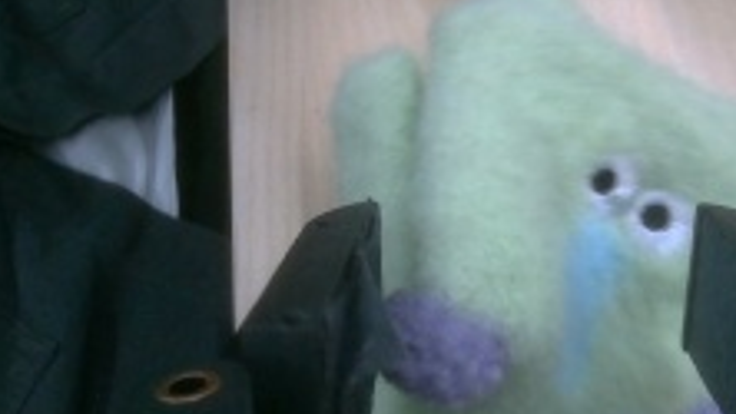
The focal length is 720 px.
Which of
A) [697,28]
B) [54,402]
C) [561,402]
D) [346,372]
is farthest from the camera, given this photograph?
[54,402]

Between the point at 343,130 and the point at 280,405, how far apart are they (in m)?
0.104

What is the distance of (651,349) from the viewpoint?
0.123 meters

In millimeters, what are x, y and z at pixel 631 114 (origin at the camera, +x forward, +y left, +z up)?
(141, -54, 19)

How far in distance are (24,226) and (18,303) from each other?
28 mm

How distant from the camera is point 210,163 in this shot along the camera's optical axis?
29.6cm

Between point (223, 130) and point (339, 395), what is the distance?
23.6 centimetres

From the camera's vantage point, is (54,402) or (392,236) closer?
(392,236)

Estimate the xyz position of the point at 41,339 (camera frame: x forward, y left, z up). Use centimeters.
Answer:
(24.7, 10.3, -4.3)

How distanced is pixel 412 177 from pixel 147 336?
15.0 centimetres

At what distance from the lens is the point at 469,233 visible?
130 mm

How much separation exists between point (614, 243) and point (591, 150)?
0.020 m

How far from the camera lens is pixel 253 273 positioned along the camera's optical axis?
6.51 inches

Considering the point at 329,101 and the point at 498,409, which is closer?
the point at 498,409

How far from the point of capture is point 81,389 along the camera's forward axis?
0.799 ft

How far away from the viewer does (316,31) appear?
0.189m

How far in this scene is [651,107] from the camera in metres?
0.141

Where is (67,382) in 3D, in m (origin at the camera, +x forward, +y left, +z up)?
(0.242, 0.093, -0.056)

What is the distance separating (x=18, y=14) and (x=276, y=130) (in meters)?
0.198

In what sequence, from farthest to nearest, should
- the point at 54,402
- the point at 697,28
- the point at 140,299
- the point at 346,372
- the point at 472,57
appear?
the point at 140,299
the point at 54,402
the point at 697,28
the point at 472,57
the point at 346,372

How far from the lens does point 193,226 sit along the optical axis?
27.5 centimetres

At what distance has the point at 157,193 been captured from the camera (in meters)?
0.290
